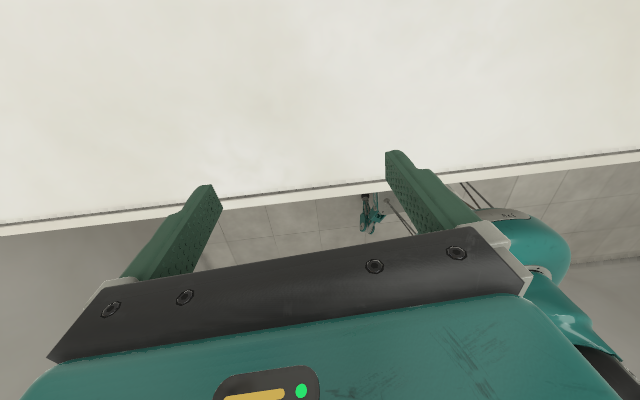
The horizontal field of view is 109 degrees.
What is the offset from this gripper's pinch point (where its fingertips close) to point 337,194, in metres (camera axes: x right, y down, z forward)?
(0.035, 0.005, 0.143)

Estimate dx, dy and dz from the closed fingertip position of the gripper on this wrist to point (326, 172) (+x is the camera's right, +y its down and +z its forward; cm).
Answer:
(2.1, -2.1, 13.0)

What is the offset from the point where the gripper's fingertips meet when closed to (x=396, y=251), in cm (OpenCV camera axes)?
(3.3, 2.6, -9.0)

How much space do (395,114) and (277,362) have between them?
25.4 cm

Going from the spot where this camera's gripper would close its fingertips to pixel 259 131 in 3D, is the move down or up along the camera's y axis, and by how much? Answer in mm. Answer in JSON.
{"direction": "up", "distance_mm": 61}

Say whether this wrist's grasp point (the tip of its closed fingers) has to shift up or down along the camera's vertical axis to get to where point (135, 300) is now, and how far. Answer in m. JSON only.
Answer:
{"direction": "down", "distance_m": 0.040}

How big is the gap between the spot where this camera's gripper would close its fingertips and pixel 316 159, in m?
0.125

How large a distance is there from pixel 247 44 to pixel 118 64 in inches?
4.61

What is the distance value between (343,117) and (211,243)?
4.898 feet

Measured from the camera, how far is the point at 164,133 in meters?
0.243

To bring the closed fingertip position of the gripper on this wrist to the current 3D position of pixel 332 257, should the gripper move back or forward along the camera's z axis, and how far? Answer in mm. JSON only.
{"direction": "back", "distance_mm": 88}

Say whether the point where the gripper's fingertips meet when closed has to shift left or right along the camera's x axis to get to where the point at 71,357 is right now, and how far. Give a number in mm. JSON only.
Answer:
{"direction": "left", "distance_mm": 45}

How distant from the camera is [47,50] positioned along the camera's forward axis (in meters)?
0.199

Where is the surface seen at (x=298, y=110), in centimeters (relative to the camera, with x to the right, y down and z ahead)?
(-2.2, -9.2, 23.9)

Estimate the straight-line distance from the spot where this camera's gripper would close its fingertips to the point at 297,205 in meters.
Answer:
1.232

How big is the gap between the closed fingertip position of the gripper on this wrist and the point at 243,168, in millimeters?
144

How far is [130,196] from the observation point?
28.2 cm

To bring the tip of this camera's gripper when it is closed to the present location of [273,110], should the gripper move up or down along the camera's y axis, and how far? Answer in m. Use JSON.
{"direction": "up", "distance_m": 0.079}

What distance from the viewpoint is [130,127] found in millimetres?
238

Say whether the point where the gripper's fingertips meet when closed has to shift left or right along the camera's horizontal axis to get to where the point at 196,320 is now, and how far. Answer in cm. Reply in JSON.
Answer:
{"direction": "left", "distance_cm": 1.6}
